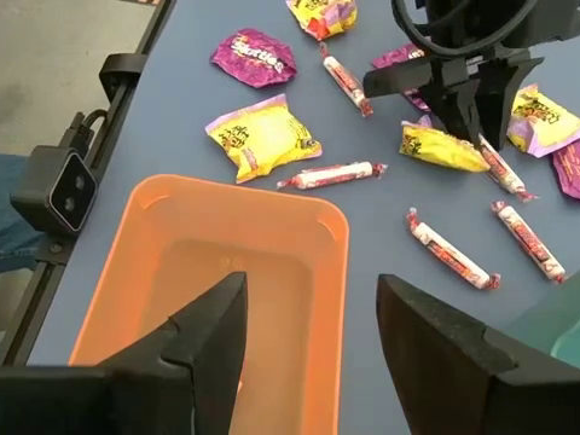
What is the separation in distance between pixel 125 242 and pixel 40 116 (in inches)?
53.74

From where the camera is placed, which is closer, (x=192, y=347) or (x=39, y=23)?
(x=192, y=347)

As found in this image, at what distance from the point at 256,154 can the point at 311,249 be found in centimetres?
9.0

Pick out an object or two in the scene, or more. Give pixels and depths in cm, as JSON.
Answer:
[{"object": "orange bin", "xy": [241, 207], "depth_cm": 24.2}]

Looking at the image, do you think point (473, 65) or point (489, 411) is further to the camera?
point (473, 65)

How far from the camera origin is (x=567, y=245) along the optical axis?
0.32 m

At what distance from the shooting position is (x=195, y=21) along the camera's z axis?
40.0 cm

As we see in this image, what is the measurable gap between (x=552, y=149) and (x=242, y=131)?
0.902 ft

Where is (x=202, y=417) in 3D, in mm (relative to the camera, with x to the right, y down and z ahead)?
(-14, 33, 63)

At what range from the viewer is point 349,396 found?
9.59 inches

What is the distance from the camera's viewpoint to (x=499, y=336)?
2.81 inches

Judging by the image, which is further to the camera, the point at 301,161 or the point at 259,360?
the point at 301,161

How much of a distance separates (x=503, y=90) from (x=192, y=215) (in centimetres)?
27.0

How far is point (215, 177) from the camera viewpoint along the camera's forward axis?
309mm

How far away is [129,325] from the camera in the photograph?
235 mm

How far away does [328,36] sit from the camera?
1.341ft

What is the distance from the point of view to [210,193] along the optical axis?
0.23 m

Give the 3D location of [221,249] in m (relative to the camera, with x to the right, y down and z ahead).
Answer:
(-0.049, 0.023, 0.279)
